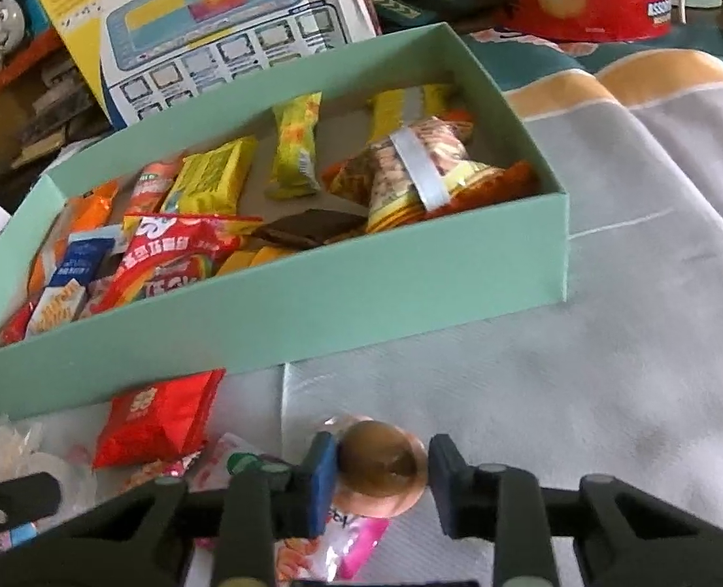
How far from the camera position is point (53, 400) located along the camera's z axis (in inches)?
9.15

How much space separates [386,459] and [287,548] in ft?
0.17

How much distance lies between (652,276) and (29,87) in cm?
91.8

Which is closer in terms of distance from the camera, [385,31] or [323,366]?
[323,366]

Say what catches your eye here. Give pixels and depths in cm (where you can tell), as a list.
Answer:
- grey cloth (691, 305): 17.3 cm
- toy box (227, 24): 40.0 cm
- blue toy train (8, 17)

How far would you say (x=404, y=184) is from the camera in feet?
0.62

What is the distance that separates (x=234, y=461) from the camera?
7.14 inches

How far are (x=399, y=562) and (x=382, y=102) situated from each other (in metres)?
0.28

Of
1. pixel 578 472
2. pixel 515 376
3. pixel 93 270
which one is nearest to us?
pixel 578 472

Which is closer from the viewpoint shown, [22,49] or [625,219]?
[625,219]

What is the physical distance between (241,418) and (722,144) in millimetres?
323

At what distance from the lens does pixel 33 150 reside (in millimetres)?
627

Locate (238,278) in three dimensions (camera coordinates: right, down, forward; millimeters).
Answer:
(-46, -6, 178)

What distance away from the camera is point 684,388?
0.15 metres

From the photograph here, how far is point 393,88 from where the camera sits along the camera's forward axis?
35.7 cm

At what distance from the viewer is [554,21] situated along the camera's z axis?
361mm

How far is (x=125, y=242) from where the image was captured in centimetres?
31.3

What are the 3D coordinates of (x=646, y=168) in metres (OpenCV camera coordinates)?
(0.160, -0.074, 0.236)
